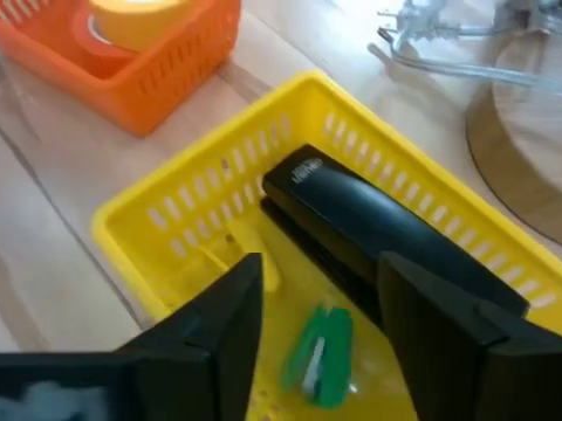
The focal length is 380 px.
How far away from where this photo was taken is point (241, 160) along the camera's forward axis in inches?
6.47

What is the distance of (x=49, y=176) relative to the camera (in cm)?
20.7

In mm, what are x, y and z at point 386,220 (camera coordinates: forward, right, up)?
(147, 41, -4)

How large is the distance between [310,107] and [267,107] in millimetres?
25

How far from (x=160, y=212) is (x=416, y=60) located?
0.18m

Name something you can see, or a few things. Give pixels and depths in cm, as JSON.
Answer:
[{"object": "dark stapler", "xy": [371, 228], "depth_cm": 14.8}, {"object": "yellow bin", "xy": [155, 216], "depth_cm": 14.8}]

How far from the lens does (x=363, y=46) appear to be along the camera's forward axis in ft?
0.84

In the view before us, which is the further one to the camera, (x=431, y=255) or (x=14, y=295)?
(x=14, y=295)

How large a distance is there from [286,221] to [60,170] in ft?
0.42

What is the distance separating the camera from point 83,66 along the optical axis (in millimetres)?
236

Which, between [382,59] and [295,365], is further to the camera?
[382,59]

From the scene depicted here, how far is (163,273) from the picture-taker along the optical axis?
0.17m

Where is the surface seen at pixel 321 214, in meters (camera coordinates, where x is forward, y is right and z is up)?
(0.154, 0.016, -0.002)

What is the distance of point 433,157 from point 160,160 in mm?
153

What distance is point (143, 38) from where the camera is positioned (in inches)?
7.98

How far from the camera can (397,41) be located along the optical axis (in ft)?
0.81

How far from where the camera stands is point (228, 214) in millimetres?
183

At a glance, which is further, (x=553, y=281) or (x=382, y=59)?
(x=382, y=59)
